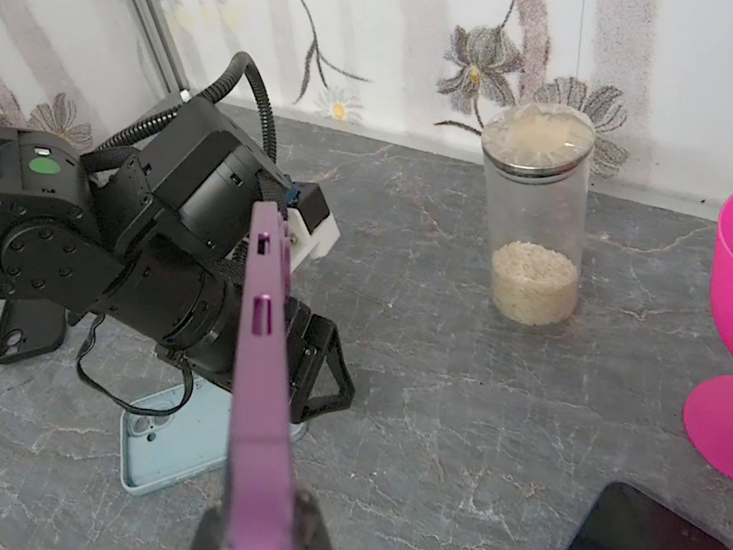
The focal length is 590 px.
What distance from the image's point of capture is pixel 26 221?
0.254 meters

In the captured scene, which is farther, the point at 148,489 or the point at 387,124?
the point at 387,124

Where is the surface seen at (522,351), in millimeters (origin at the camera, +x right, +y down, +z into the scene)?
(113, 51, 495)

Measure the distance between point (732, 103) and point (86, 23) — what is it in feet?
2.458

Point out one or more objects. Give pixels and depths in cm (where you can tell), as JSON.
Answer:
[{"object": "purple phone", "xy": [259, 394]}, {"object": "black case", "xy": [28, 328], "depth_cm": 57.8}]

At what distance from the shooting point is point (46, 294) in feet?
0.897

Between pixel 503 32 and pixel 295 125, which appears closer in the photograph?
pixel 503 32

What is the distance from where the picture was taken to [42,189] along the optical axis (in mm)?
260

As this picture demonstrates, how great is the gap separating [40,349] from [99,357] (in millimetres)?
70

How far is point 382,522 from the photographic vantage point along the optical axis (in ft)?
1.384

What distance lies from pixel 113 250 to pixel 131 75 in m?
0.666

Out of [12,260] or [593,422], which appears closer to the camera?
[12,260]

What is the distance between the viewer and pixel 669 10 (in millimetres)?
510

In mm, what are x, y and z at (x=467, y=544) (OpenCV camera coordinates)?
(57, 155, 410)

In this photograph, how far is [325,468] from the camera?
45.0cm

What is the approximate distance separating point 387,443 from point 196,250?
0.708 ft

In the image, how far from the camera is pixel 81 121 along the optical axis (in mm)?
803

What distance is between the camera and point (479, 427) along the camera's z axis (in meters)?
0.459
